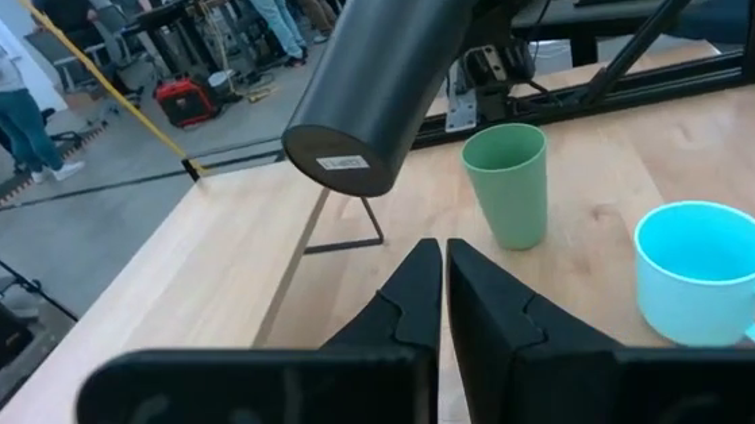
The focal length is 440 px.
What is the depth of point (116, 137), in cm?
436.5
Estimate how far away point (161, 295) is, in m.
0.37
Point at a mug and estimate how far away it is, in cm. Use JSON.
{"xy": [704, 246], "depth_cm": 35.4}
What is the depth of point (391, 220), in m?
0.60
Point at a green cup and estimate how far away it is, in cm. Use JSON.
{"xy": [503, 151], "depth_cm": 47.8}
